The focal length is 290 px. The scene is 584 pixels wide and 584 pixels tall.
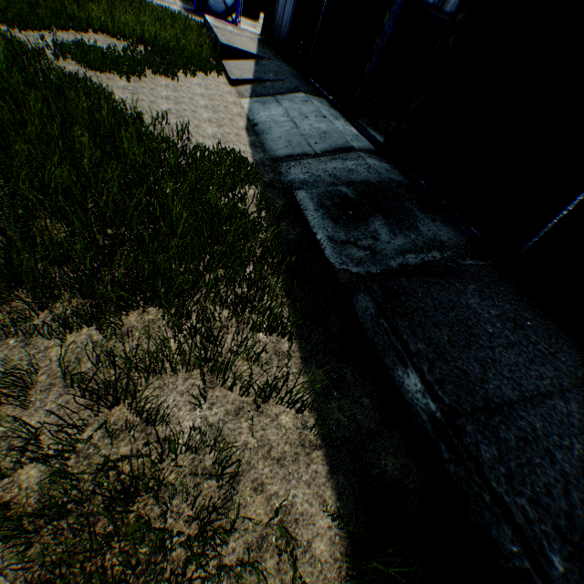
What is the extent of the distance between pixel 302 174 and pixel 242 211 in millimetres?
2998

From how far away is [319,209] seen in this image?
5.61 metres

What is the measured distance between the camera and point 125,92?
7309mm

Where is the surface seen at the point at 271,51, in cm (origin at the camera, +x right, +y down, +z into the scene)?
(-102, -1198, 1455)

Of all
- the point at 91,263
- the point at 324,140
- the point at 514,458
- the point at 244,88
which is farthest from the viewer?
the point at 244,88

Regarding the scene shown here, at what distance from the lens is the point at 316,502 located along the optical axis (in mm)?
2508

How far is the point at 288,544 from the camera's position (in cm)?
215

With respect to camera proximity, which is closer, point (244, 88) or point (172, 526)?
point (172, 526)

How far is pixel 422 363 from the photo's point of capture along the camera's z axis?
3.05m

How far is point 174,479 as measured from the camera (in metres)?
2.32

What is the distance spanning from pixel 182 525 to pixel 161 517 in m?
0.16

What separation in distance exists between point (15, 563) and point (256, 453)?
1589 mm

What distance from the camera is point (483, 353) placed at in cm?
346

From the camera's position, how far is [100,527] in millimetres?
2020

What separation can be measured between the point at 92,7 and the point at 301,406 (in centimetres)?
1550

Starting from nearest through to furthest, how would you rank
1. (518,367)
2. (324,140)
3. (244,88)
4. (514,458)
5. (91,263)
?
(514,458)
(91,263)
(518,367)
(324,140)
(244,88)

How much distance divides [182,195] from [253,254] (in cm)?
170

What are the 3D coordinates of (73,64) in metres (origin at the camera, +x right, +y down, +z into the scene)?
(-5.65, -5.89, 7.55)

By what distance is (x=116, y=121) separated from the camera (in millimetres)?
5715

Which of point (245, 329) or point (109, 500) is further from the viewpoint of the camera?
point (245, 329)

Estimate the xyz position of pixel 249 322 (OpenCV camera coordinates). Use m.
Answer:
(-0.50, 0.36, 3.43)

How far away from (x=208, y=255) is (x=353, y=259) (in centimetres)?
227

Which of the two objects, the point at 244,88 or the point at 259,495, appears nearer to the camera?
the point at 259,495
